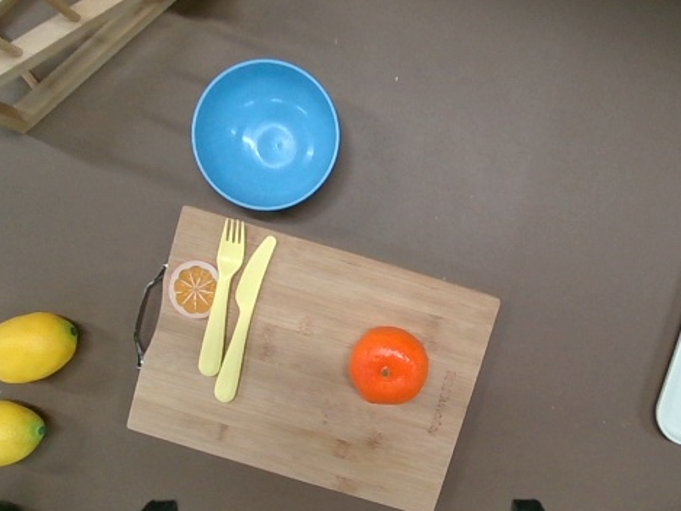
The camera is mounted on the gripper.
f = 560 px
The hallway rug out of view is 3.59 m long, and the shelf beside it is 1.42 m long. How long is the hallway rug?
3.59 m long
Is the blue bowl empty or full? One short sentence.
The blue bowl is empty.
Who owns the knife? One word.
Unknown
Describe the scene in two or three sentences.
A wooden cutting board lies on a brown surface, holding a yellow fork and knife, a reddish-orange fruit and a round orange-slice design. A blue bowl sits above the board, and two yellow lemon-like fruits are on the left. Part of a wooden rack shows at the top left, and the edge of a white object shows at the right.
How far away does the bamboo cutting board seen at column 336, row 426 sit from the point where this was shot in centimetres? Leave out the unit.
56.2
